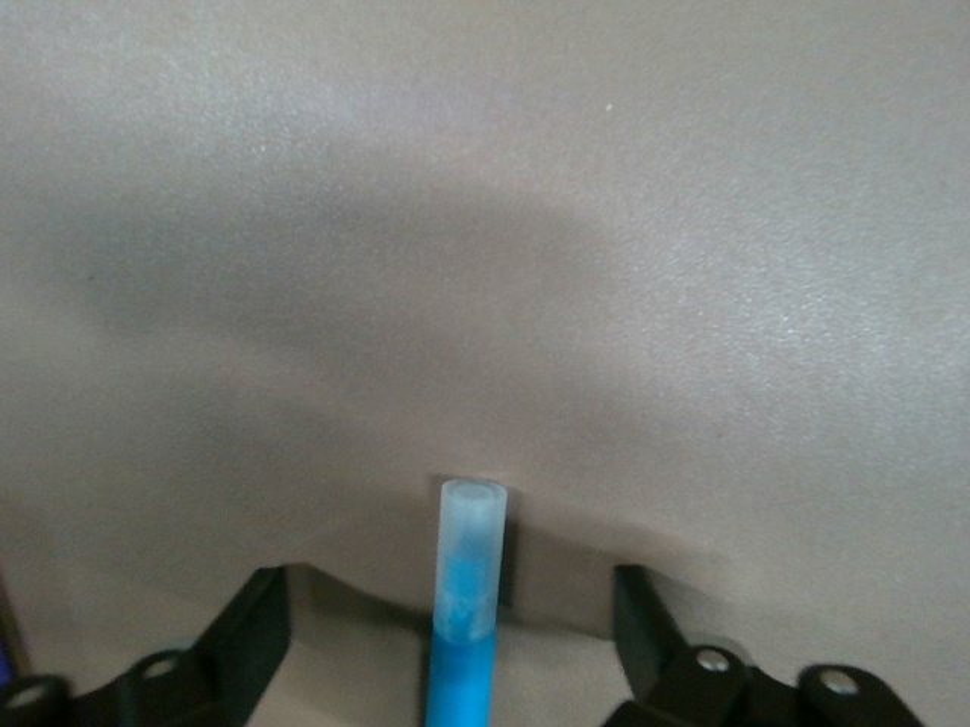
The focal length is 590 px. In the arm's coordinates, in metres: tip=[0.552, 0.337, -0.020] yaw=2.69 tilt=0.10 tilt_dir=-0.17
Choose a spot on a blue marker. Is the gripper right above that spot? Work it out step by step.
Blue marker: at (463, 608)
Where the gripper would land: (450, 579)
Gap right in the image ≈ 0.007 m
Gap up in the image ≈ 0.008 m (measured parallel to the ground, though from here the point appears below the landing spot)
Image right, in the arm's axes = (cos(yaw), sin(yaw)) = (cos(2.69), sin(2.69)) = (-0.900, 0.436)
Image up, in the arm's axes = (-sin(yaw), cos(yaw)) = (-0.436, -0.900)
Move = gap right · image right + gap up · image up = 0.007 · (-0.900, 0.436) + 0.008 · (-0.436, -0.900) = (-0.010, -0.004) m
New position = tip + move = (0.552, 0.337) + (-0.010, -0.004) = (0.542, 0.333) m
Distance to move = √((-0.010)² + (-0.004)²) = 0.011 m
Lined up (within 0.02 m)? 0.011 < 0.02, so yes
